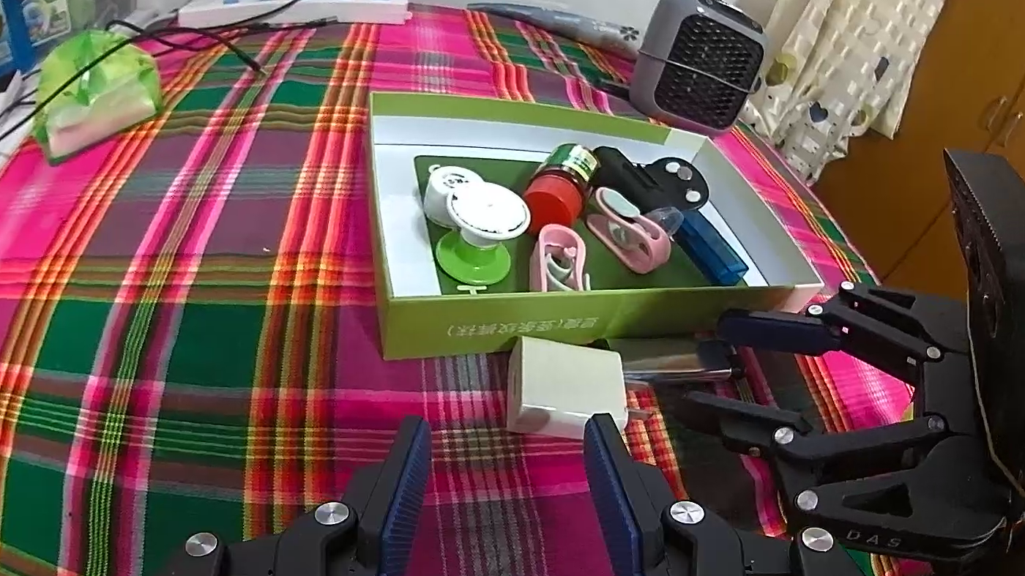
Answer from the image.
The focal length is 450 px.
In terms of the image's left and right, which way does the plaid cloth seen at column 148, row 336 go to reach the small white box seen at column 560, row 386?
right
Is the small white box seen at column 560, row 386 thinner than 80 millimetres across?
yes
